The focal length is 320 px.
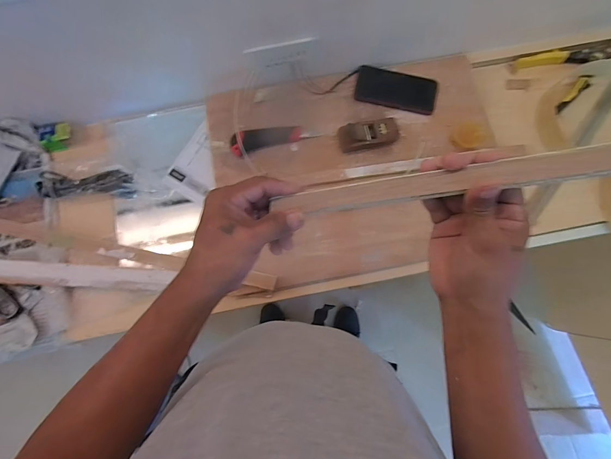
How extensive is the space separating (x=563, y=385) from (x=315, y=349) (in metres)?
1.421

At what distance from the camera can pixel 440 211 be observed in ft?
1.027

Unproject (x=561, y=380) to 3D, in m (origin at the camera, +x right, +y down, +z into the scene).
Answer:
(0.992, 0.583, 1.228)

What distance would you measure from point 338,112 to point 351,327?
0.928m

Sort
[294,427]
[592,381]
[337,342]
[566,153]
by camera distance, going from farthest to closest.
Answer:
[592,381] > [337,342] > [566,153] > [294,427]

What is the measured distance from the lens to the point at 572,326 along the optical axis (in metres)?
1.216

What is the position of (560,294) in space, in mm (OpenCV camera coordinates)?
(999, 255, 1246)

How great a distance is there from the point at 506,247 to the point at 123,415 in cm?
35.5

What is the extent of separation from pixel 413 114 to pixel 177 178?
1.528 ft

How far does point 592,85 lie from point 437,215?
0.622 m

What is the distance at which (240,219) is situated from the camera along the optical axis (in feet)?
0.958

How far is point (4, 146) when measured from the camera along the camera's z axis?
0.583 meters

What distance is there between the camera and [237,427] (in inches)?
8.56

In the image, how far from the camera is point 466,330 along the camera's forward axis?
28.7cm

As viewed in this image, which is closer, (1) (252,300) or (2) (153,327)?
(2) (153,327)

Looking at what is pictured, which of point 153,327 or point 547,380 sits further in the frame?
point 547,380

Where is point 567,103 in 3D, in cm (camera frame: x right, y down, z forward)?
(52.8, -25.3, 63.9)

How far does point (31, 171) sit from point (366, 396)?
2.277ft

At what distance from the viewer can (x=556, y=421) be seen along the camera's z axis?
4.087 feet

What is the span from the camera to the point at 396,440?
9.27 inches

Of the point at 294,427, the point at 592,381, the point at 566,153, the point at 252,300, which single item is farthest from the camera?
the point at 592,381

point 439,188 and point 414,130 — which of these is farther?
point 414,130

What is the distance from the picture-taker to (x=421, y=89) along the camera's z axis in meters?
0.621
